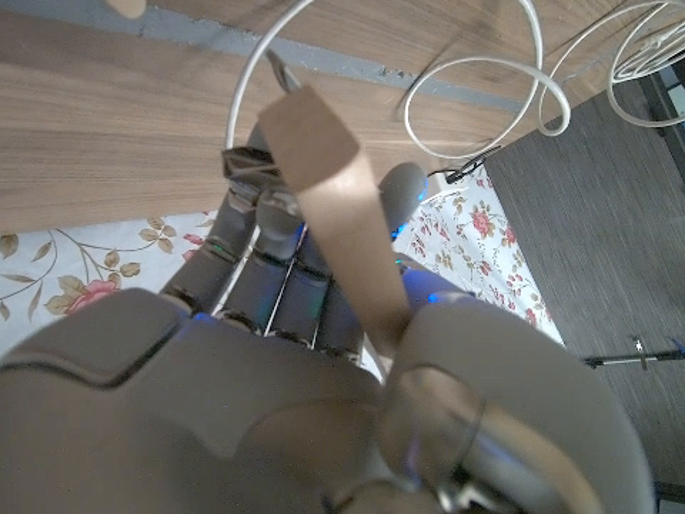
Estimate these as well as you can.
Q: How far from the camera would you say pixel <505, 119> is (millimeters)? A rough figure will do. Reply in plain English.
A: Maybe 600 millimeters.
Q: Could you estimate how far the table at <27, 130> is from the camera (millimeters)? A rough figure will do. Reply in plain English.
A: I'd say 188 millimeters.
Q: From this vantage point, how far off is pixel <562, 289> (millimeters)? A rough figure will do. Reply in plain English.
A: It's 1857 millimeters away.
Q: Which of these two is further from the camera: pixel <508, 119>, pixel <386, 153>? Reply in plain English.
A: Pixel <508, 119> is further.
